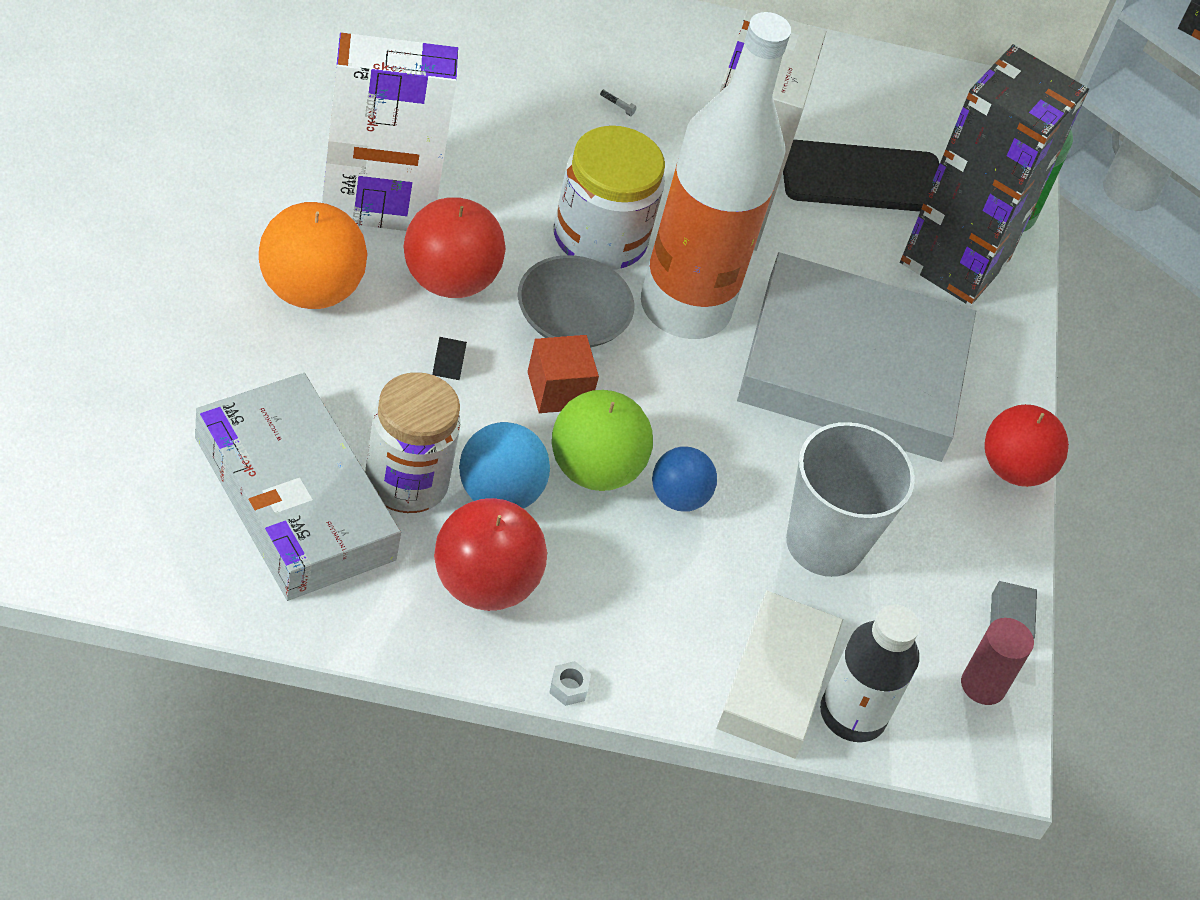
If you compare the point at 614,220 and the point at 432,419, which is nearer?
the point at 432,419

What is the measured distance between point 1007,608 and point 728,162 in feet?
1.277

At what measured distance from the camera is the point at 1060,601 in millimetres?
2816

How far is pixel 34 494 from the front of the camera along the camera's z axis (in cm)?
163.7

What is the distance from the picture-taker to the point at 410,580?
164.7 cm

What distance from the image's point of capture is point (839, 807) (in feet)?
8.485

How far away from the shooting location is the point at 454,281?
1770 mm

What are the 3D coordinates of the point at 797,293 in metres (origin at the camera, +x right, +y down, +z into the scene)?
(0.158, -0.126, 1.835)

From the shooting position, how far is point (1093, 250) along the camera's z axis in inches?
125.88

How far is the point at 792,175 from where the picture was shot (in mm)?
1951

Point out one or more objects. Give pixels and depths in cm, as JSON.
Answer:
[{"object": "bottle", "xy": [719, 194], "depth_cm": 170.1}]

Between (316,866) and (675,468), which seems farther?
(316,866)

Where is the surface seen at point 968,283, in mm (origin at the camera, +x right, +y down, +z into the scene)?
(304, -137, 1889)

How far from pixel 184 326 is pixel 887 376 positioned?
0.547m

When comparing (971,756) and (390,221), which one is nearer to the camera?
(971,756)

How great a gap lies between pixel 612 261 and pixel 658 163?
0.297 feet

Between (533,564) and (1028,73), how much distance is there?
0.563m

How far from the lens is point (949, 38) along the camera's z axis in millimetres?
2075
